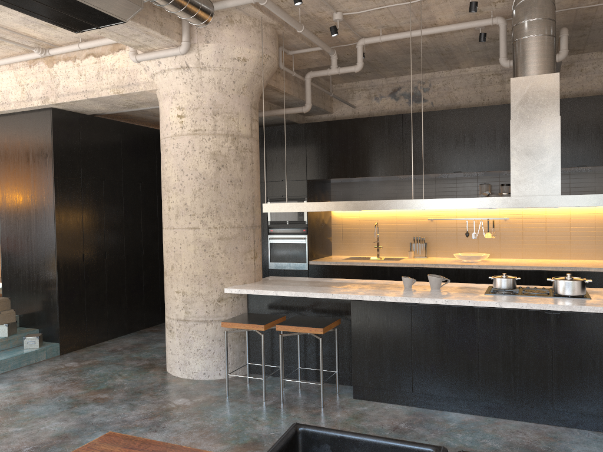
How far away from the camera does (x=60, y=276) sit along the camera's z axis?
6391 millimetres

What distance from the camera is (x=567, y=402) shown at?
13.1 feet

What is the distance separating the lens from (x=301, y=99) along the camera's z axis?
7519 mm

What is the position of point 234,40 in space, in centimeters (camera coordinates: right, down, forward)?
(-66, -181, 511)

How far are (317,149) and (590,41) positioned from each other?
12.5 feet

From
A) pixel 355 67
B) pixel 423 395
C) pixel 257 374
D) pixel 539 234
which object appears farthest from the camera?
pixel 539 234

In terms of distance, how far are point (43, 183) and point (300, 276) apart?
12.2 feet

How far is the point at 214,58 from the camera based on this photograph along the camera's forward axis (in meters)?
5.12

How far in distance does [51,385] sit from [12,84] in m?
3.66

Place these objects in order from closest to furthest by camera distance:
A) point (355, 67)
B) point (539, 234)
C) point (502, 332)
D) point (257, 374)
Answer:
point (502, 332) → point (257, 374) → point (355, 67) → point (539, 234)

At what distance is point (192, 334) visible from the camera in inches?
211

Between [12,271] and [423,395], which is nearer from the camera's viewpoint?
[423,395]

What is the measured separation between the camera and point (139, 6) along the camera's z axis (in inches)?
140

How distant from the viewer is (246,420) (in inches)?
169

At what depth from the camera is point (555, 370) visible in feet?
13.2

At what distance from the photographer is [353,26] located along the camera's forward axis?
5949 millimetres

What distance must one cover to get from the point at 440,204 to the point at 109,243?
465 centimetres

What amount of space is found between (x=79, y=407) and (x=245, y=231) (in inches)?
88.7

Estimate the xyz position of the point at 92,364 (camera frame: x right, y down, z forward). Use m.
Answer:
(-2.39, 1.59, 5.97)

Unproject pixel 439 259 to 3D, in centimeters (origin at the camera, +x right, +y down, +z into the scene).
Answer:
(202, 50, 769)

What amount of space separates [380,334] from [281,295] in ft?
3.30

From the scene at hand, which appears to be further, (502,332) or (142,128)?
(142,128)

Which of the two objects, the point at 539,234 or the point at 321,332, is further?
the point at 539,234
